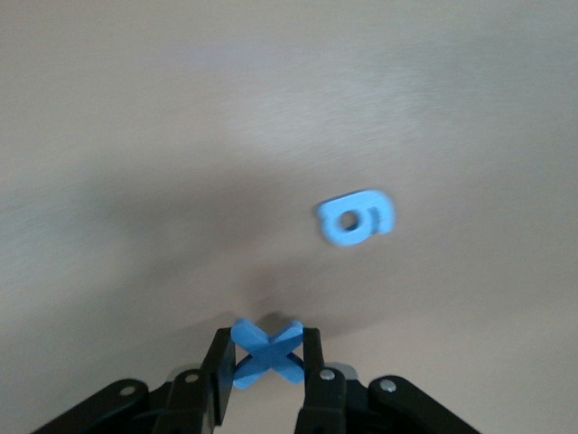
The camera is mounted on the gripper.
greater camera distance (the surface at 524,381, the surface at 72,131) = the surface at 524,381
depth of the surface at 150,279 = 16cm
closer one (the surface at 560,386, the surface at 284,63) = the surface at 284,63
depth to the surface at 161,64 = 15cm
